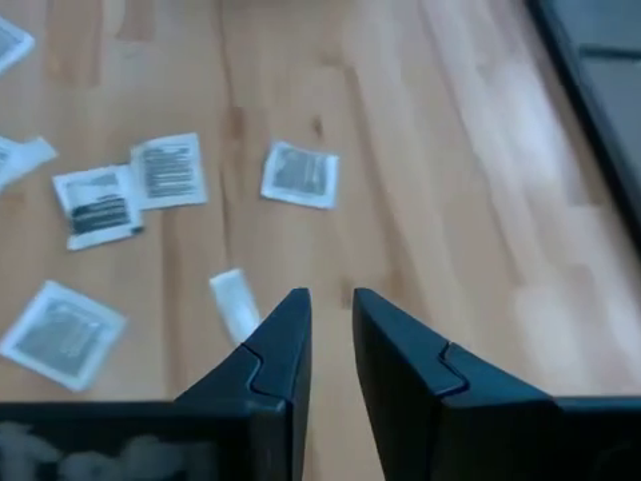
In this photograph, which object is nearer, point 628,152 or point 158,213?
point 158,213

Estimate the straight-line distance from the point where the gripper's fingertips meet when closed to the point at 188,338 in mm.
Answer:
196

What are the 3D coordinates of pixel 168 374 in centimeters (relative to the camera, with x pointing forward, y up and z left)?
(26.6, -8.3, 9.4)

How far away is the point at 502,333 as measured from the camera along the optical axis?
1.105ft

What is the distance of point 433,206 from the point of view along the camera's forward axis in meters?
0.366

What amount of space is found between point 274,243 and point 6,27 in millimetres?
273

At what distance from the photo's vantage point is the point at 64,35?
33.7 cm

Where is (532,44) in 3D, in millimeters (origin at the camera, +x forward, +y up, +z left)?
(479, 213, -230)

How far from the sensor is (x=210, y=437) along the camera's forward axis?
3.3cm

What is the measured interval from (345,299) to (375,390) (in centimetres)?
22.7

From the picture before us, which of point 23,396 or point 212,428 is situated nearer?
point 212,428

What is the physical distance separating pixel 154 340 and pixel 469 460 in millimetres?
252

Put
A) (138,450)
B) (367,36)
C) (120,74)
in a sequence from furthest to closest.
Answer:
(367,36)
(120,74)
(138,450)

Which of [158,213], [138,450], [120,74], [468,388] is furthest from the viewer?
[120,74]

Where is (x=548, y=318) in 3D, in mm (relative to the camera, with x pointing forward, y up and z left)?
(352, -62, -180)

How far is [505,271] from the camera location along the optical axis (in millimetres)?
359

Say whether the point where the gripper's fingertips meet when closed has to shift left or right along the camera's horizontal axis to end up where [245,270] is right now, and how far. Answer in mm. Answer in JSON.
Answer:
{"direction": "left", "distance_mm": 58}

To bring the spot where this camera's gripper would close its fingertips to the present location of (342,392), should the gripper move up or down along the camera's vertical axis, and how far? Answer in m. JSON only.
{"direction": "down", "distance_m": 0.083}

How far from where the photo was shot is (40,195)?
0.286 m

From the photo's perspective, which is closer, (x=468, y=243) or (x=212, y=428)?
(x=212, y=428)

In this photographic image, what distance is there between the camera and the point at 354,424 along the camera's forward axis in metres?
0.284

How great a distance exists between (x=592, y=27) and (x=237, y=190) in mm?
630

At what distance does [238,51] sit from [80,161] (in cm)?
16.5

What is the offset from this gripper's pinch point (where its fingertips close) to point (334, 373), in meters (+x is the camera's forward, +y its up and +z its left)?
(0.184, -0.071, -0.004)

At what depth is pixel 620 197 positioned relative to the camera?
1.354 feet

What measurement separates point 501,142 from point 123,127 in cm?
33.0

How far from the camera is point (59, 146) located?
0.991ft
